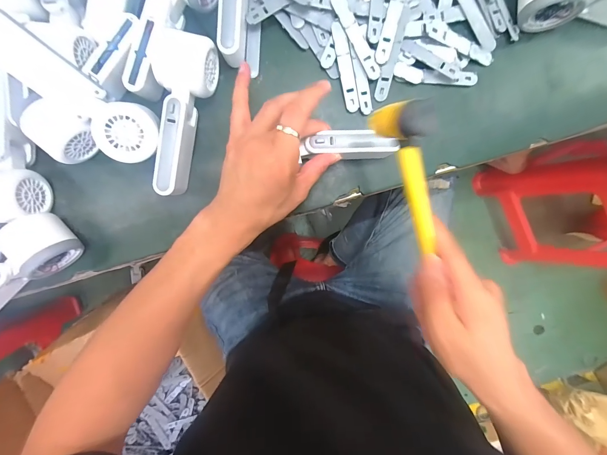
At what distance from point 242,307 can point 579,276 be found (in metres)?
1.335

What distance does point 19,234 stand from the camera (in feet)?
0.994

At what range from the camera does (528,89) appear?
0.338m

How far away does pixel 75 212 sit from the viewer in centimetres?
34.0

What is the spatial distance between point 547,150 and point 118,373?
1174 millimetres

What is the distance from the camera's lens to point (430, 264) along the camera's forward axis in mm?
244

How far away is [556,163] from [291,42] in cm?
92.7

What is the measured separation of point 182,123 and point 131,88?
0.210 feet

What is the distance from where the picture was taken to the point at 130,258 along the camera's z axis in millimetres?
357

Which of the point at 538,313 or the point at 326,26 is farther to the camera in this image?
the point at 538,313

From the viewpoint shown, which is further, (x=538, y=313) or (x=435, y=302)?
(x=538, y=313)

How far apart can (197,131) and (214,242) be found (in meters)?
0.149

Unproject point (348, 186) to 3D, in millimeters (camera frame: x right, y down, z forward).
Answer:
(54, -50, 344)

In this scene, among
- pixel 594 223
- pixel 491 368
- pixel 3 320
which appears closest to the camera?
pixel 491 368

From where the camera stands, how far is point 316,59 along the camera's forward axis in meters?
0.332

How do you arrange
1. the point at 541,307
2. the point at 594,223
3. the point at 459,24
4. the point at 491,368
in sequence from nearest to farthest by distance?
the point at 491,368 → the point at 459,24 → the point at 594,223 → the point at 541,307

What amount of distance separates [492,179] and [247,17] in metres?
1.010

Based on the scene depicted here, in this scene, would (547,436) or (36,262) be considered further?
(36,262)

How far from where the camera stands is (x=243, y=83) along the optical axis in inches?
10.77

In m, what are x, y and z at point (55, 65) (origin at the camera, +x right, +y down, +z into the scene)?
(-0.224, -0.147, 0.259)

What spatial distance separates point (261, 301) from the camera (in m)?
0.499

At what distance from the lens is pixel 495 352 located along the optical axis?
23.4 centimetres

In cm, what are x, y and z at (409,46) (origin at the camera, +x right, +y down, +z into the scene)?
(11.9, -20.4, 32.1)
